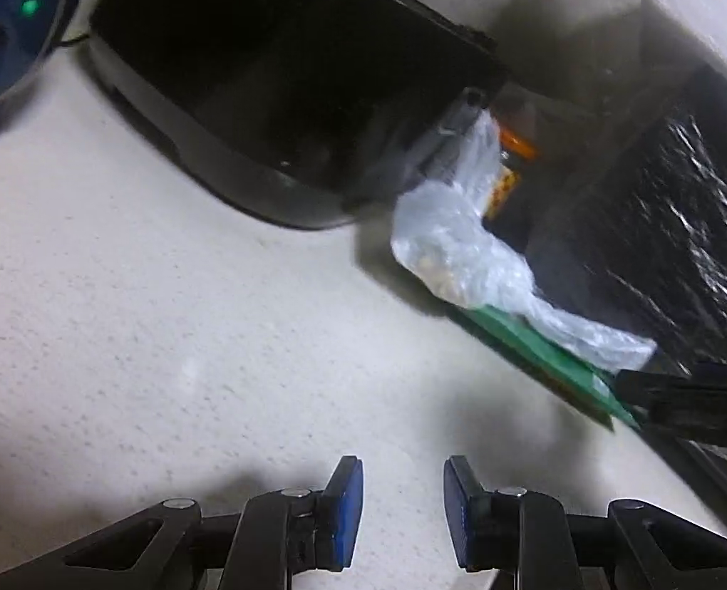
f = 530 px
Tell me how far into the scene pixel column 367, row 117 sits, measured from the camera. 309 mm
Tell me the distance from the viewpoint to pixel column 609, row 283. 389 mm
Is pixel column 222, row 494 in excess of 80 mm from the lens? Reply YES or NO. YES
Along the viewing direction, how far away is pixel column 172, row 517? 85 mm
